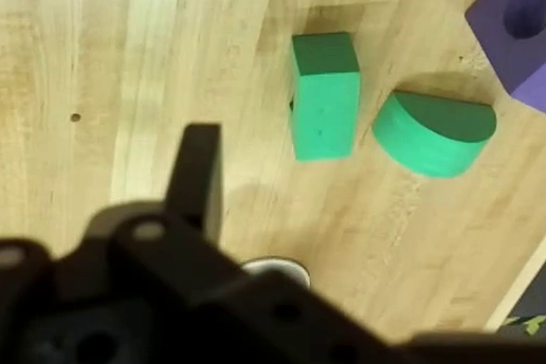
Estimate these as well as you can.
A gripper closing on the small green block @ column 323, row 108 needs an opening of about four centimetres.
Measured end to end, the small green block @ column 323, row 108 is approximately eight centimetres.
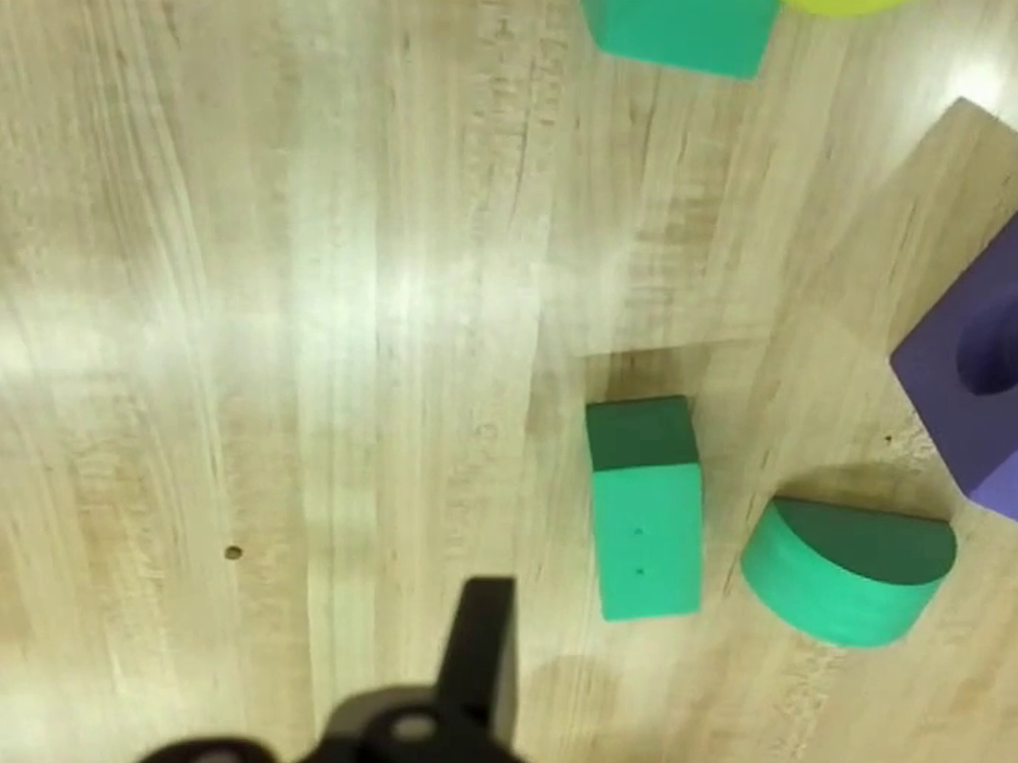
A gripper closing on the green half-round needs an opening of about seven centimetres.
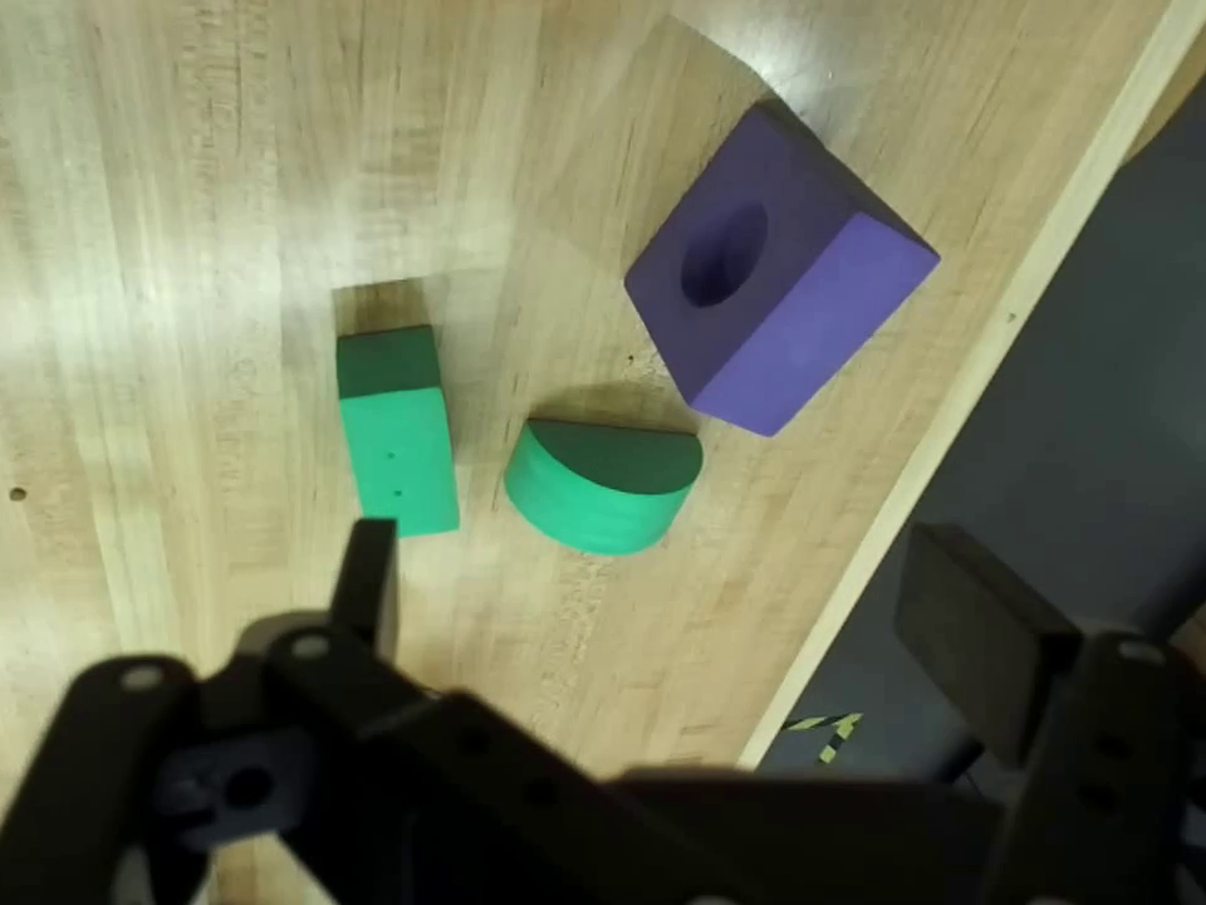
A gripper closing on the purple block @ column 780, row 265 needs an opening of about eight centimetres.
